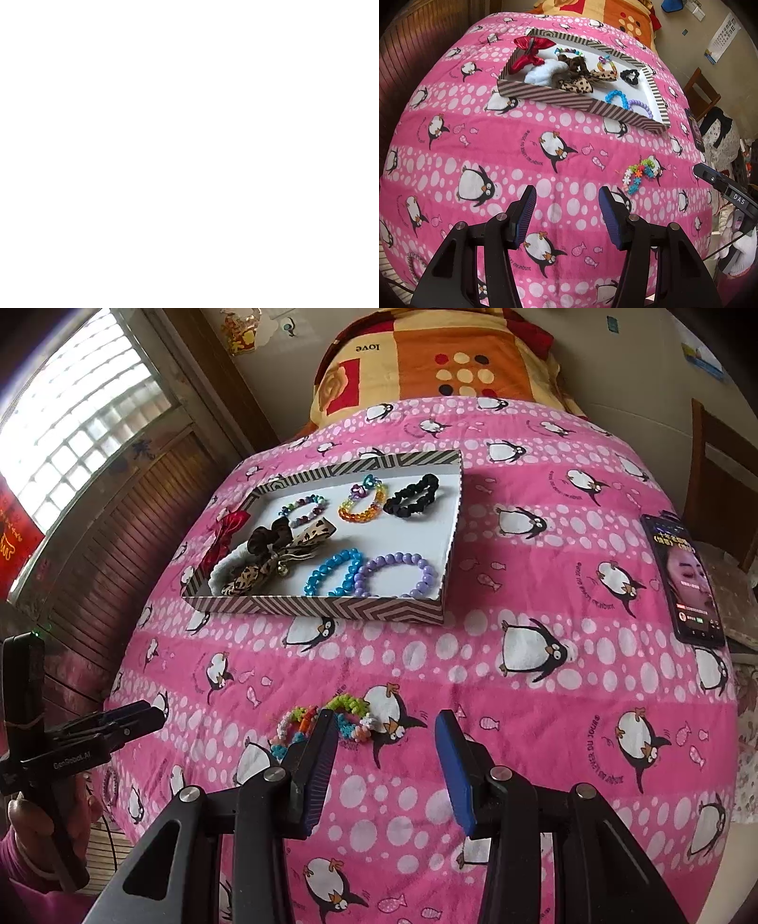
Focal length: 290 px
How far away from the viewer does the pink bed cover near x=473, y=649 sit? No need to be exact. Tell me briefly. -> Depth: 8 in.
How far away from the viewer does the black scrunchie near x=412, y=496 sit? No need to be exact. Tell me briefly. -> Depth: 12 in.
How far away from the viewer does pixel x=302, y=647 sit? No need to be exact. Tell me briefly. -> Depth: 10 in.
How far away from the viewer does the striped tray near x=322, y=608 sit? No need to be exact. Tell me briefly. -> Depth: 10 in.
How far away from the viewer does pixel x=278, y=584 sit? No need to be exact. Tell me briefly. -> Depth: 12 in.
